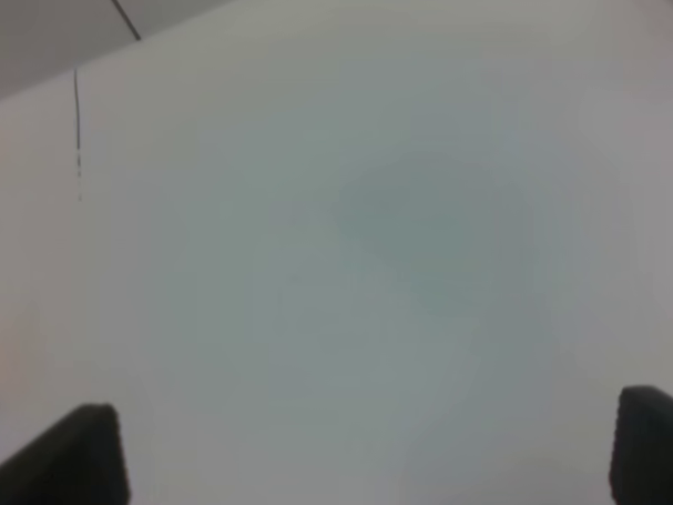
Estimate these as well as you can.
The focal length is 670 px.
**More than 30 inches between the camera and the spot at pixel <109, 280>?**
no

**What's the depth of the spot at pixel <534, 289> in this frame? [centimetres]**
41.2 centimetres

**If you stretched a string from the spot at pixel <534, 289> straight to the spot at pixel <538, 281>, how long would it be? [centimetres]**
0.6 centimetres

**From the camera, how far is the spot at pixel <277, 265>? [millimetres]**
474 millimetres

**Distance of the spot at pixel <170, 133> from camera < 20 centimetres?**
no

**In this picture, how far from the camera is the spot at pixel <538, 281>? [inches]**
16.3 inches

